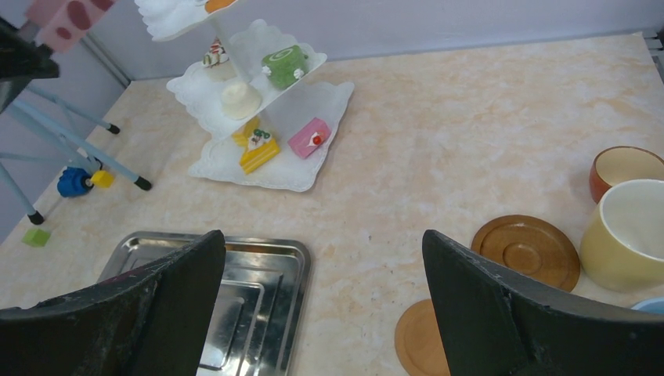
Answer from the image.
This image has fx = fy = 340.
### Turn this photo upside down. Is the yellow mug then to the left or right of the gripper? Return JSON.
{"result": "left"}

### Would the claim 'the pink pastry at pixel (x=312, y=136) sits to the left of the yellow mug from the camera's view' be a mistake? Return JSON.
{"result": "no"}

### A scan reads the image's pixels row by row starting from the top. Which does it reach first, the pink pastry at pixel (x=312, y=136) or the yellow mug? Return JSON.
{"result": "the pink pastry"}

